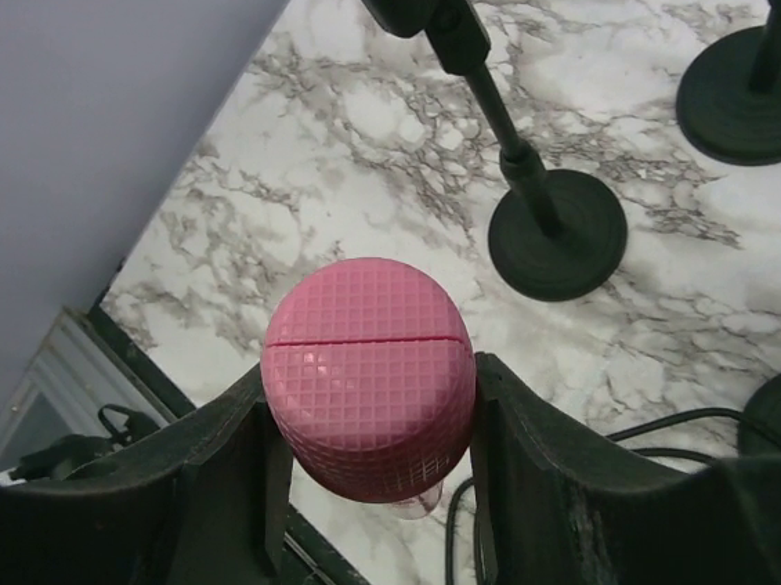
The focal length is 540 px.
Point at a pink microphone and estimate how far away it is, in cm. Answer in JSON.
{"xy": [371, 375], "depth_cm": 9.0}
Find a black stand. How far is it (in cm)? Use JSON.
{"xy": [760, 97], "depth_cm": 39.1}
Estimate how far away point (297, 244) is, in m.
0.549
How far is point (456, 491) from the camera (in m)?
0.424
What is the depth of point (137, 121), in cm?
61.9
